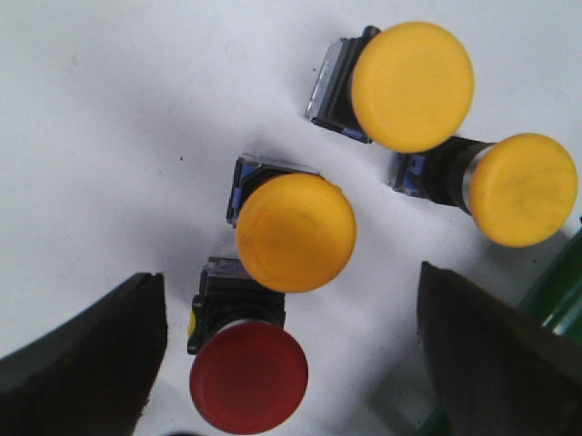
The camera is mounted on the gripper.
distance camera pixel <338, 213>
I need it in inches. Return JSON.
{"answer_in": 5.5}

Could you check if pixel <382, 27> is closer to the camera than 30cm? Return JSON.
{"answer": true}

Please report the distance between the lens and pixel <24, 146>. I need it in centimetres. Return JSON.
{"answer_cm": 18.8}

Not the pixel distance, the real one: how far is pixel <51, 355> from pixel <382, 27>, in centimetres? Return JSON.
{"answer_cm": 18.4}

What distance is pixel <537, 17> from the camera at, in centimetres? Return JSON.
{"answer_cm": 21.5}

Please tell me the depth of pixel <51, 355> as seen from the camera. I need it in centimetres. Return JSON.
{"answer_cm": 7.5}

